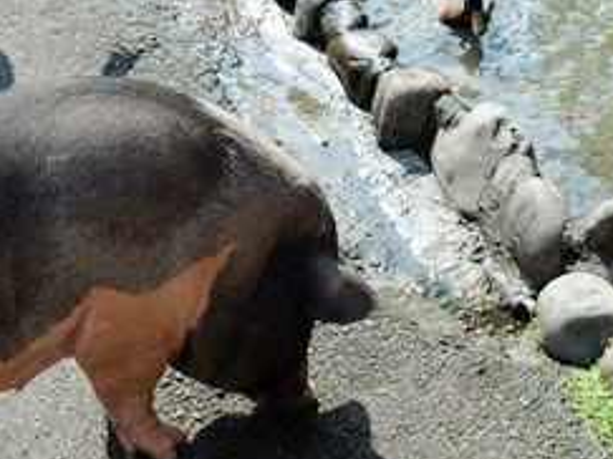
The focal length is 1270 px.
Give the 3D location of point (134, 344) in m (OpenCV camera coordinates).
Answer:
(-0.49, 0.33, 3.60)

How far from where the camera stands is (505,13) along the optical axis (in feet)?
21.1

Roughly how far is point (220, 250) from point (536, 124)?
7.95ft

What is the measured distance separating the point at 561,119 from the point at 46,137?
285 centimetres

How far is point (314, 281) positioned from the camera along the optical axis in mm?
3705

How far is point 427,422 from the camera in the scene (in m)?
4.03

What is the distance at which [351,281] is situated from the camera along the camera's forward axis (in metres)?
3.70

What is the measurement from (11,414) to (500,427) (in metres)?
1.58

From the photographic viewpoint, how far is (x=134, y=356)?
3629mm

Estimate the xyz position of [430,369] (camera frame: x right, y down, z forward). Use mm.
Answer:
(413, 468, 4250)

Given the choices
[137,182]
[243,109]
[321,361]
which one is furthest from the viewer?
[243,109]

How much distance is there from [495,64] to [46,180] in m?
3.19

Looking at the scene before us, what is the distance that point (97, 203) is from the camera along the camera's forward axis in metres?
3.41

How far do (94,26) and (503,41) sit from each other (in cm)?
201

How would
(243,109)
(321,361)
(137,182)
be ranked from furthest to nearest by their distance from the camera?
(243,109) > (321,361) > (137,182)

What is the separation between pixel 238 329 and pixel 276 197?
40 centimetres

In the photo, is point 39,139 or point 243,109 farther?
point 243,109

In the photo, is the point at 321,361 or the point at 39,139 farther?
the point at 321,361

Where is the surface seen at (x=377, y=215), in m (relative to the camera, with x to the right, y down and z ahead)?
(0.28, -0.05, 5.06)

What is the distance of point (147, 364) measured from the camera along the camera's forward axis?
12.0 ft

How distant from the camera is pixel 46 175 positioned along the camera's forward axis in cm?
341

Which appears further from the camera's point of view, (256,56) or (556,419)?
(256,56)

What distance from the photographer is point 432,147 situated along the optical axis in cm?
532
